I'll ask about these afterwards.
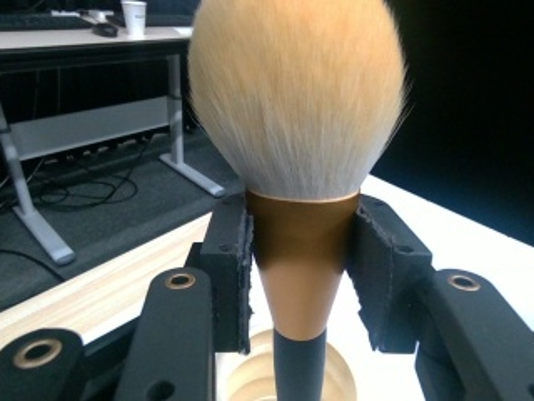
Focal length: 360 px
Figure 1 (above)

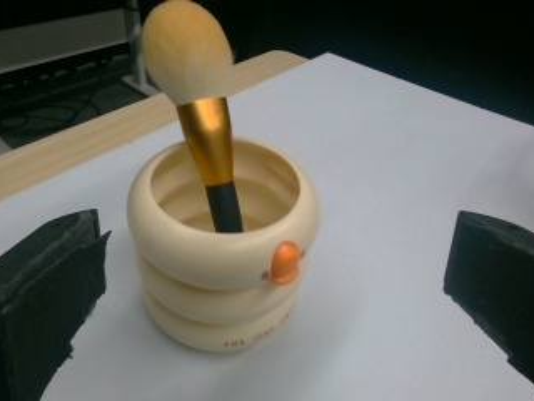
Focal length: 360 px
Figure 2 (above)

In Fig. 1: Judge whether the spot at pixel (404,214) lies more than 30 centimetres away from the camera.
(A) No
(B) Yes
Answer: B
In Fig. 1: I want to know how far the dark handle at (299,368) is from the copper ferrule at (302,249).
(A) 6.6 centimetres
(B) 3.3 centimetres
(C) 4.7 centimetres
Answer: C
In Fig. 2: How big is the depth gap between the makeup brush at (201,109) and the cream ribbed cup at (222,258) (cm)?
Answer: 2.6 centimetres
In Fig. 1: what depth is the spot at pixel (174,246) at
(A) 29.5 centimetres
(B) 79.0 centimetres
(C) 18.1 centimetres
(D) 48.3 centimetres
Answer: D
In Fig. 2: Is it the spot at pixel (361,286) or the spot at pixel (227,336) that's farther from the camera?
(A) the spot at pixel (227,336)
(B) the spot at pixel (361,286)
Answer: B
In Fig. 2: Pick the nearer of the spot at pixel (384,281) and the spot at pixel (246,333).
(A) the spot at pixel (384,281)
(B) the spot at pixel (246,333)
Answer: B
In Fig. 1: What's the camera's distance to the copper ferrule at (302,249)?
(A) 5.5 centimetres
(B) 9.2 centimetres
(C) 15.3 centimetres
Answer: B
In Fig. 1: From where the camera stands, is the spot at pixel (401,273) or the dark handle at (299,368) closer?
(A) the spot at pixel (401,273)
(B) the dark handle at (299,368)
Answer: A
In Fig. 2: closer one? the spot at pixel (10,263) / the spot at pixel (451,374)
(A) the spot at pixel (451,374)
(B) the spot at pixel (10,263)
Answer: B
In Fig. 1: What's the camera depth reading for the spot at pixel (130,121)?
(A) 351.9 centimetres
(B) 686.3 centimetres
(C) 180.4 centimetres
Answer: C
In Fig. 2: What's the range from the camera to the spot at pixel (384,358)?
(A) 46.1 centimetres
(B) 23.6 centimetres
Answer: B
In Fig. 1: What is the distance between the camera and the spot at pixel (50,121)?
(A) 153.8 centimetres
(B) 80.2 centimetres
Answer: A
